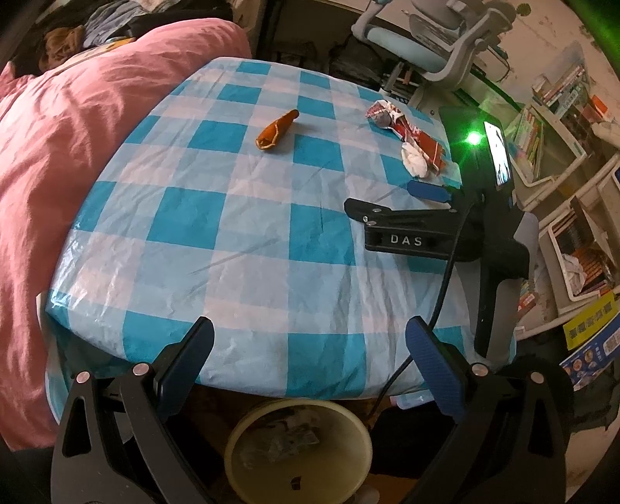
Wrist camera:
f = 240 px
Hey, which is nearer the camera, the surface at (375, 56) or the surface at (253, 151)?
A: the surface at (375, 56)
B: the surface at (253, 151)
B
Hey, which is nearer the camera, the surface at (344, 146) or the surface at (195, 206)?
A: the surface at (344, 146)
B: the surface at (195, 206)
B
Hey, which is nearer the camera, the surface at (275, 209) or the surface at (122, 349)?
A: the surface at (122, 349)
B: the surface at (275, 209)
A
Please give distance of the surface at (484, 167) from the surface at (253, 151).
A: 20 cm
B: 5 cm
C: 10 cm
A
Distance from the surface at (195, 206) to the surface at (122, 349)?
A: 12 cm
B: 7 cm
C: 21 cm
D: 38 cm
A
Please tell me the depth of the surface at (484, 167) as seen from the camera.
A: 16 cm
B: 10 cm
B
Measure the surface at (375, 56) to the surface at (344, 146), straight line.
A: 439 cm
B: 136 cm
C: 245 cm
B
